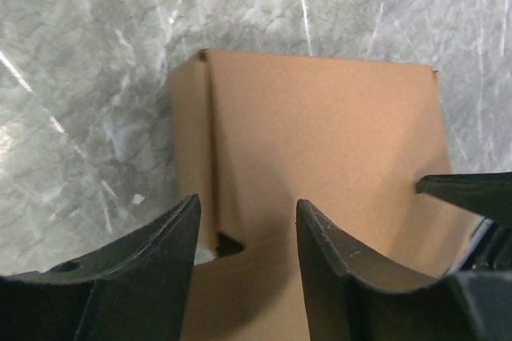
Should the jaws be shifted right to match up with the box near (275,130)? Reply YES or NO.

YES

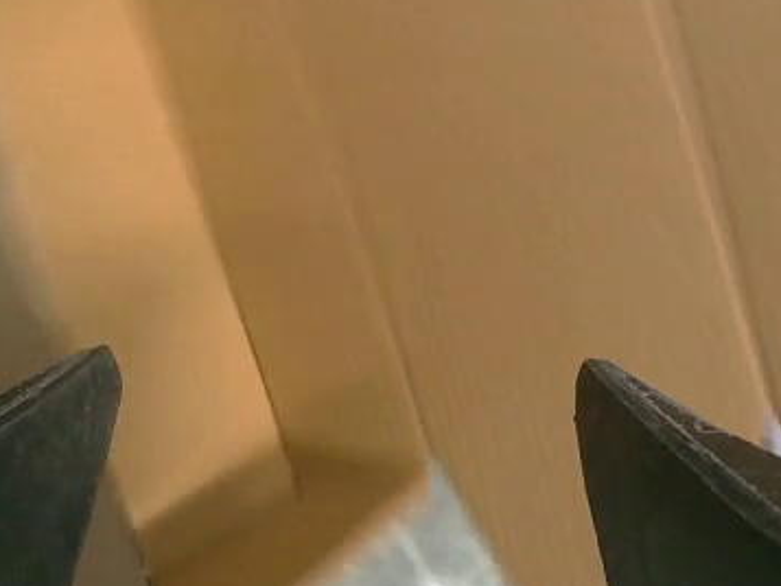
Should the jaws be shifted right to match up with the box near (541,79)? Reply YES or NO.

YES

